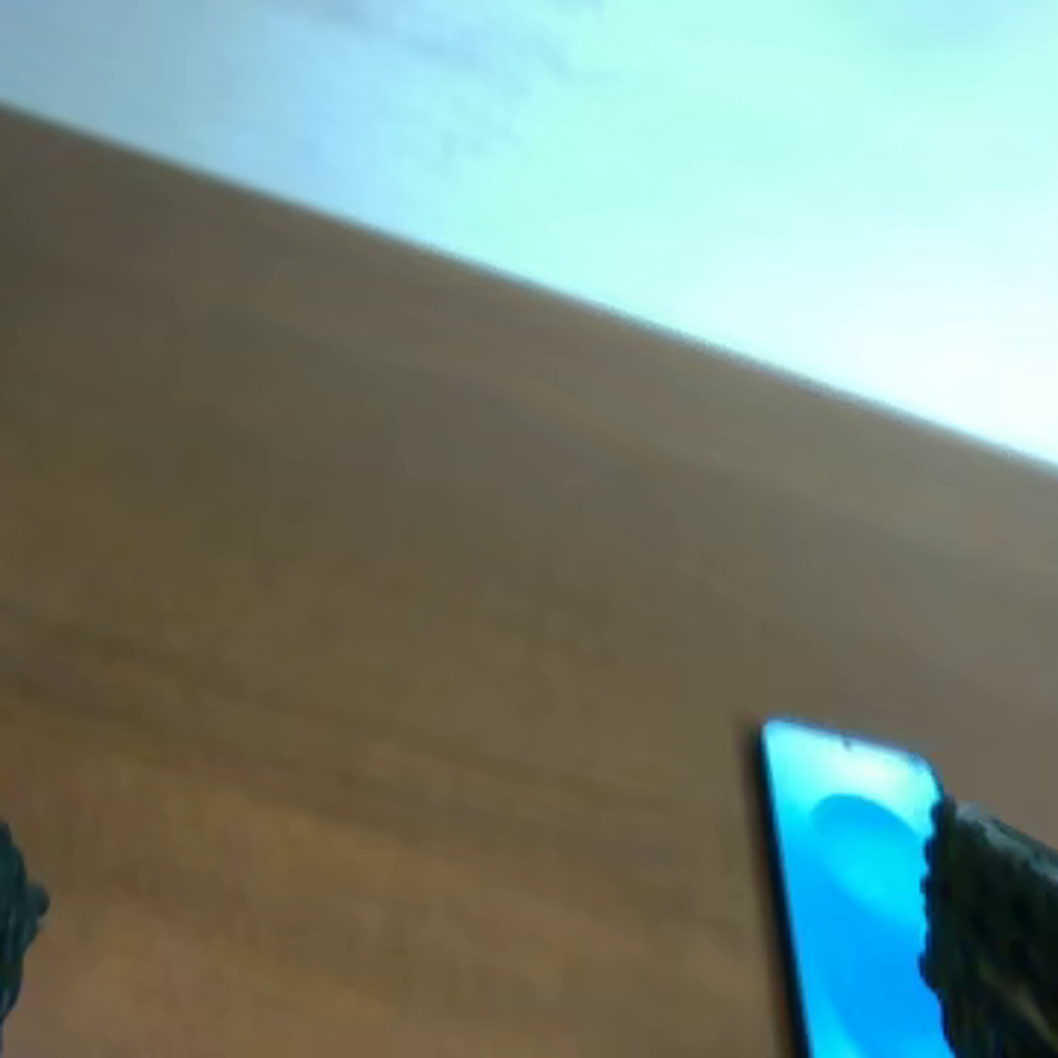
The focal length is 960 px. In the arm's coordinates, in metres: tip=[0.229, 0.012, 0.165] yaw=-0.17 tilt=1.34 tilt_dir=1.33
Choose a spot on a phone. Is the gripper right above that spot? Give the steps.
Phone: pixel (853, 792)
Spot straight below the gripper: below the image
Gap right in the image: about 0.192 m
Gap up in the image: about 0.157 m
Image right, in the arm's axes = (cos(yaw), sin(yaw)) = (cos(-0.17), sin(-0.17)) = (0.986, -0.169)
Image up, in the arm's axes = (-sin(yaw), cos(yaw)) = (0.169, 0.986)
Move = gap right * image right + gap up * image up = 0.192 * (0.986, -0.169) + 0.157 * (0.169, 0.986) = (0.216, 0.122) m
Goal = tip + move = (0.229, 0.012) + (0.216, 0.122) = (0.445, 0.134) m
Distance to move = sqrt(0.216^2 + 0.122^2) = 0.248 m
Lined up (within 0.02 m)? 0.248 >= 0.02, so no
